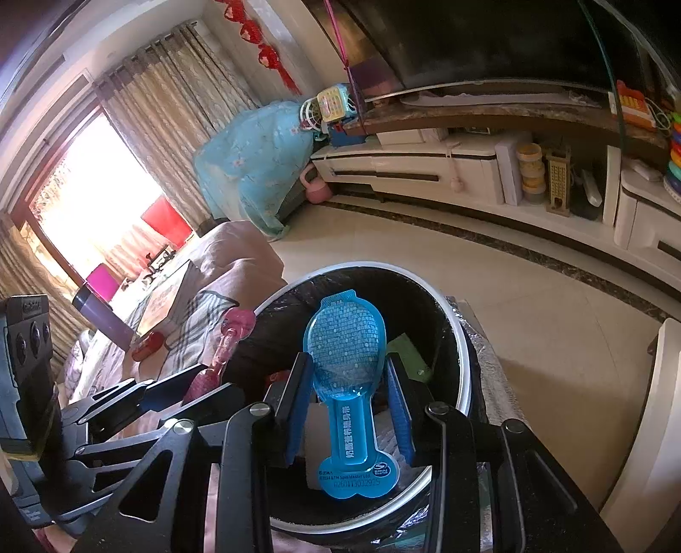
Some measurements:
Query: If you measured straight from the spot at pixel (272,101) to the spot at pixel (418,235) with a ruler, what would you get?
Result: 166.4cm.
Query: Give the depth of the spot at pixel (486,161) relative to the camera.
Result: 62.9cm.
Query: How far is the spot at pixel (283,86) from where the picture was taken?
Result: 129.5cm.
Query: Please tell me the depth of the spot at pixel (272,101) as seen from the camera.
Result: 159.9cm.
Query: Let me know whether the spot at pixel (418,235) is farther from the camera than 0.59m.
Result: Yes.
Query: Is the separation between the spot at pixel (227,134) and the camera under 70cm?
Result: No.
